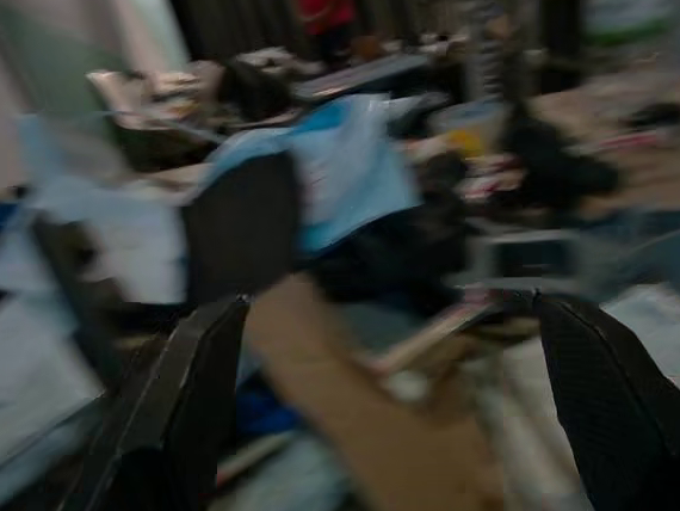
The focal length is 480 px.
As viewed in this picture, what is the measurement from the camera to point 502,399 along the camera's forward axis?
0.647ft

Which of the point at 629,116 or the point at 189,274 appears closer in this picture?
the point at 189,274

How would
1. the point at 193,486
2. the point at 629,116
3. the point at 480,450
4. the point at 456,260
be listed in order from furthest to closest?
the point at 629,116 > the point at 456,260 > the point at 480,450 > the point at 193,486

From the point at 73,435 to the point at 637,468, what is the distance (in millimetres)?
211

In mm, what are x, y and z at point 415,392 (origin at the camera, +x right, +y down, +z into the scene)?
(30, 54, 193)

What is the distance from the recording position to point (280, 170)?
338 mm

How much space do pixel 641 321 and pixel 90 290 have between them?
0.875 feet

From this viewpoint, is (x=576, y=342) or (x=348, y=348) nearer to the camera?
(x=576, y=342)

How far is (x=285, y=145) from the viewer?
1.189ft

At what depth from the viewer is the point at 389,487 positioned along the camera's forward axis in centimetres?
16.3

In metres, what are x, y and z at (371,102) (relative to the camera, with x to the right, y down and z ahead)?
(0.022, -0.109, 0.338)

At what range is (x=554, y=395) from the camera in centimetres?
9.8

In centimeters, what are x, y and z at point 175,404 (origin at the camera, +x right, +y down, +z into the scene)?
(-2.3, 2.1, 6.9)

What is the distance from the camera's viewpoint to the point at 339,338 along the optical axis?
0.687ft

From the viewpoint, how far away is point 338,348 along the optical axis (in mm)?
206

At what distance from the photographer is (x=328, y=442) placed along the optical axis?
0.597 feet

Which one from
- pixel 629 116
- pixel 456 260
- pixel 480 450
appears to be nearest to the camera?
pixel 480 450

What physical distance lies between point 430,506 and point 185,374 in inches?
4.65

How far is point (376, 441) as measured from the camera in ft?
0.58

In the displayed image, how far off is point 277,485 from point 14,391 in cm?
13.5

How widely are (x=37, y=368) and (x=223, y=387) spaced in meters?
0.20

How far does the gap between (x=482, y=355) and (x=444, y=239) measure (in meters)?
0.06

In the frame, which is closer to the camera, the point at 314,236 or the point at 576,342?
the point at 576,342
